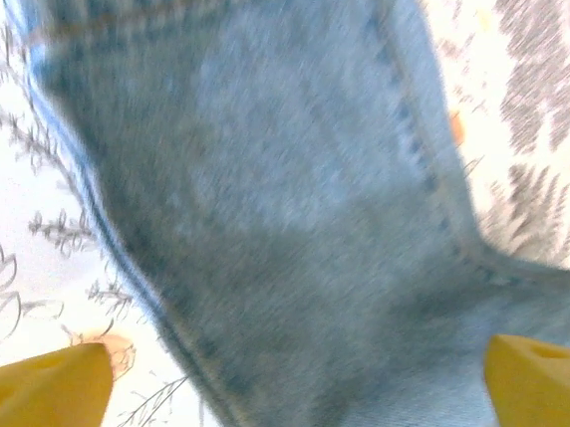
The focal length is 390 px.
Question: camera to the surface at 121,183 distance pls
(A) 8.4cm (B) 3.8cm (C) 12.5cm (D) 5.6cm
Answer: (C) 12.5cm

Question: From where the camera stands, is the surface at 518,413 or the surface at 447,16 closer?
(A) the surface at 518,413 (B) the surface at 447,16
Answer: (A) the surface at 518,413

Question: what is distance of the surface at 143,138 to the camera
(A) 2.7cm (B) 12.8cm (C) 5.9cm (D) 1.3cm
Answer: (B) 12.8cm

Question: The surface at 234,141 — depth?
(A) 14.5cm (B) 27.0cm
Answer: (A) 14.5cm

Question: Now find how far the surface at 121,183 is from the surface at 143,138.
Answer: 1.7cm

